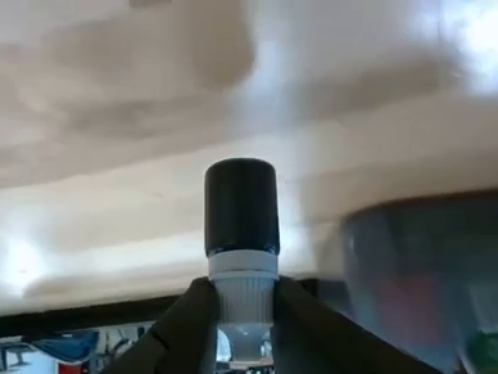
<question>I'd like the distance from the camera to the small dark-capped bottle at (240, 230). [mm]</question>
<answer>about 97 mm</answer>
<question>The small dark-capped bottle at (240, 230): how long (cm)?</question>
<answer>about 5 cm</answer>
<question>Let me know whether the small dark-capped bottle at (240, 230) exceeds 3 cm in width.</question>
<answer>no</answer>
